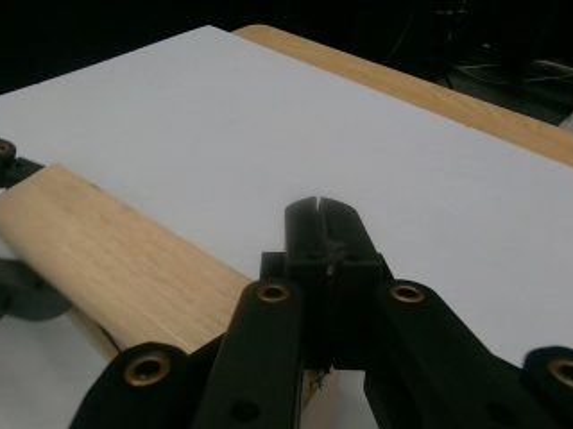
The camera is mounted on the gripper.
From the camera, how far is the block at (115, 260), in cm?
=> Estimated at 12.2 cm.
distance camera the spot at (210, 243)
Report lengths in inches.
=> 10.6 in, roughly.
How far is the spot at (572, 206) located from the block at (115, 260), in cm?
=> Best guess: 32.1 cm.
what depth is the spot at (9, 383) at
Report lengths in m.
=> 0.202 m.
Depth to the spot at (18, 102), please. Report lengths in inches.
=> I'd say 16.3 in.
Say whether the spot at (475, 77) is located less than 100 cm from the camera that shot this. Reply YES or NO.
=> NO.
